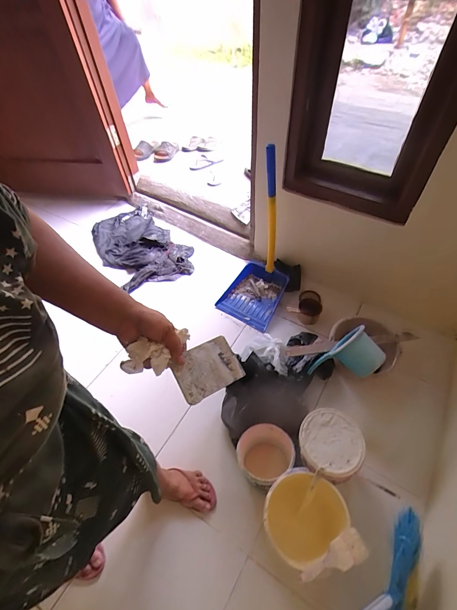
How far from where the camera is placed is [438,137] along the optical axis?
2.886ft

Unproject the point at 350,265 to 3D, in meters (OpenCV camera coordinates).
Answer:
(0.532, -0.172, 1.312)

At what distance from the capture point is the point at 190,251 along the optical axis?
150.5 cm

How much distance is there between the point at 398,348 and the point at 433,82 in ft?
2.57

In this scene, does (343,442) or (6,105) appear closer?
(343,442)

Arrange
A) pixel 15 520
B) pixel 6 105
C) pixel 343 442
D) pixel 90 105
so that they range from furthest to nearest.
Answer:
pixel 6 105, pixel 90 105, pixel 343 442, pixel 15 520

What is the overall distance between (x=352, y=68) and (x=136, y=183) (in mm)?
1798

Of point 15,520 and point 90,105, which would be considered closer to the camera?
point 15,520

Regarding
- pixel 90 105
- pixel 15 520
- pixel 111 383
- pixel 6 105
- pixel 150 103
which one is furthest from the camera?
pixel 150 103

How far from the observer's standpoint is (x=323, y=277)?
1.47 m

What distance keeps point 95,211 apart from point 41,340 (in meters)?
1.80

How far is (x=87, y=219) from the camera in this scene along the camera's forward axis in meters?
1.85

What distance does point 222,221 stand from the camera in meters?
1.50

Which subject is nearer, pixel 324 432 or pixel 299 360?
pixel 324 432

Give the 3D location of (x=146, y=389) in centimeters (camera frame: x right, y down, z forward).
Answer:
(-32.7, 33.7, 120.4)

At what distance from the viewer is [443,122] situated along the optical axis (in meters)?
0.83

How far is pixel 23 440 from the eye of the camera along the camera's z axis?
0.767ft

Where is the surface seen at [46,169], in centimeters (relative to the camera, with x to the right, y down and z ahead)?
(-104.4, -77.5, 172.3)

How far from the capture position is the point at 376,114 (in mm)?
2085

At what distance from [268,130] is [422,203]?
563 mm

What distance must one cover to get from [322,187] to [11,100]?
5.201 ft

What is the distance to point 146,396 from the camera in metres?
1.19

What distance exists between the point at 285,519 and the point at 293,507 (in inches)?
1.68
